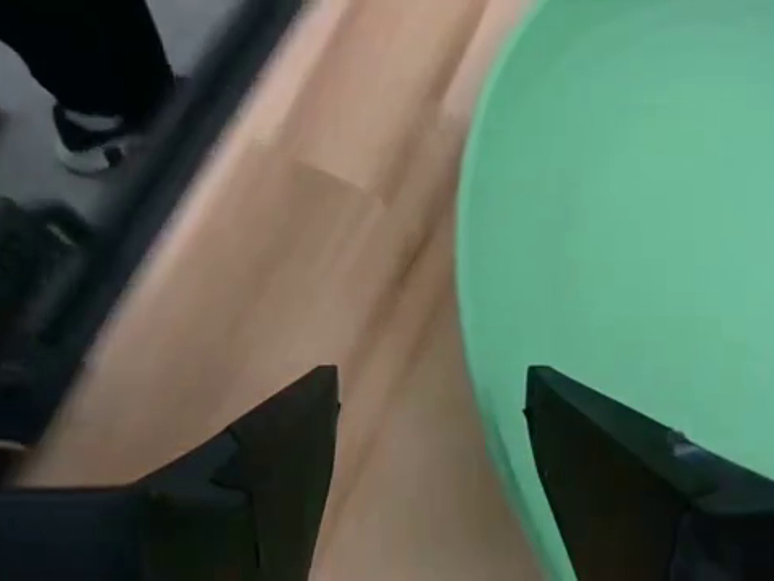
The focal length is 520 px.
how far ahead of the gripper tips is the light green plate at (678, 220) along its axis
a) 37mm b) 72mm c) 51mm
b
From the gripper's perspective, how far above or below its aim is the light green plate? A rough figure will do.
18mm up
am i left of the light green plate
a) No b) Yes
b
